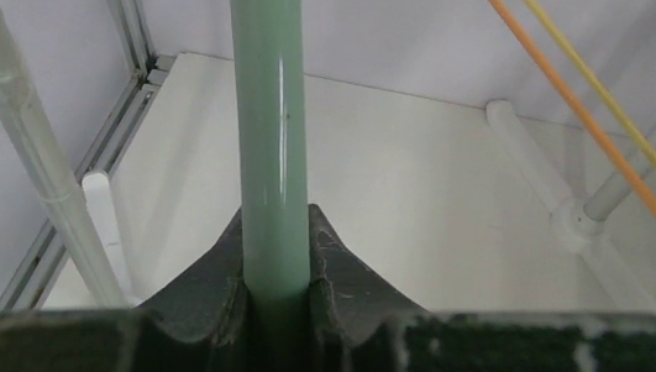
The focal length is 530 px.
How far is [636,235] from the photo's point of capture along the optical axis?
2.067 ft

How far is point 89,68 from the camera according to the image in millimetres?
644

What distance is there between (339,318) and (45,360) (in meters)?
0.05

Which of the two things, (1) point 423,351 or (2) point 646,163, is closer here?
(1) point 423,351

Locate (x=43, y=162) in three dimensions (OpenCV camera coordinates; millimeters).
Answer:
(-158, -13, 283)

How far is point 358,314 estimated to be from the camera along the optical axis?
7.6 centimetres

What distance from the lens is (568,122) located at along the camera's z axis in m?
0.71

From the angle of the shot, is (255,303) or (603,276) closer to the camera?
(255,303)

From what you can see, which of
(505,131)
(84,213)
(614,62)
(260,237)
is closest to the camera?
(260,237)

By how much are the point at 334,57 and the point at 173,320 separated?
25.81 inches

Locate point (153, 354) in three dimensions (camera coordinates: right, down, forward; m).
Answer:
(-0.013, 0.013, 0.040)

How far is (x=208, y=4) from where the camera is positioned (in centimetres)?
66.5

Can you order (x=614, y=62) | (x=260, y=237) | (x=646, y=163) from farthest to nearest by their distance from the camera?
(x=614, y=62) > (x=646, y=163) > (x=260, y=237)

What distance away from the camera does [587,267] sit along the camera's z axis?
0.60 metres

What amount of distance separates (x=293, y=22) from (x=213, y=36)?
0.66 metres

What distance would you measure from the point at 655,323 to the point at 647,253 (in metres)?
0.67

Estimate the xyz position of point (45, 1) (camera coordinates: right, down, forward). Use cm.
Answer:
(-30.1, -19.6, 53.0)

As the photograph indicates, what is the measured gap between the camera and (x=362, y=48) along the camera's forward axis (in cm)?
67.8

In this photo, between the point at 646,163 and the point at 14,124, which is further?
the point at 646,163

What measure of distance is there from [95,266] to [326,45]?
41.8cm

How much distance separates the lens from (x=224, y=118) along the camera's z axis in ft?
2.25

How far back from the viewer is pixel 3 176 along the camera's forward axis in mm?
532

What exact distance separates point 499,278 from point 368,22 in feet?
1.08
